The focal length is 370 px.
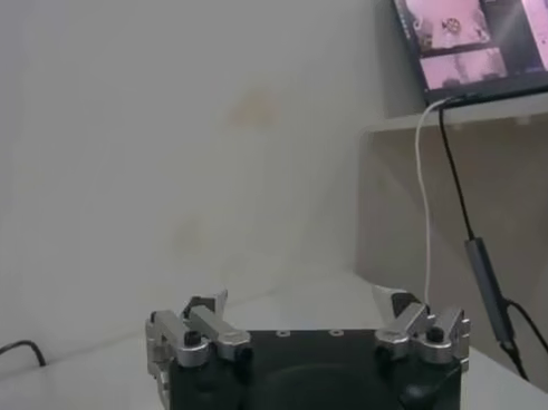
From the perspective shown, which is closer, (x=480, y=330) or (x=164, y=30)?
(x=164, y=30)

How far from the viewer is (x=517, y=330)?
0.793m

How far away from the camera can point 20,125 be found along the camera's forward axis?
1.567 ft

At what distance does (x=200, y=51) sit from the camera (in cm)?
53.2

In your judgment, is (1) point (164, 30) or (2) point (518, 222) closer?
(1) point (164, 30)

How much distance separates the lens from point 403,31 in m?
0.572

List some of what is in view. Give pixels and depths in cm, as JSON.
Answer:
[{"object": "laptop", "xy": [481, 39], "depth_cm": 60.4}]

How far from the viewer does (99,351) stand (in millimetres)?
521

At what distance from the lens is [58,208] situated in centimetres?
50.1

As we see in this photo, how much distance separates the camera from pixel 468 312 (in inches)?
29.29

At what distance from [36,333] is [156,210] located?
23.2cm

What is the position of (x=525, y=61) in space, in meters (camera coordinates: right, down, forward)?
(0.431, -0.246, 0.620)

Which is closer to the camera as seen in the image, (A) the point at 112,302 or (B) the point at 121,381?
(B) the point at 121,381

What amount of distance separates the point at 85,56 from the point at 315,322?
0.463 m

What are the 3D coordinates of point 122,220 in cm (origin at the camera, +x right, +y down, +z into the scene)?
(-21.3, 2.1, 52.7)

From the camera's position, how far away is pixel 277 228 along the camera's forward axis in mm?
601

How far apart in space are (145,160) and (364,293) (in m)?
0.374

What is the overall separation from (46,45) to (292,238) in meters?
0.432
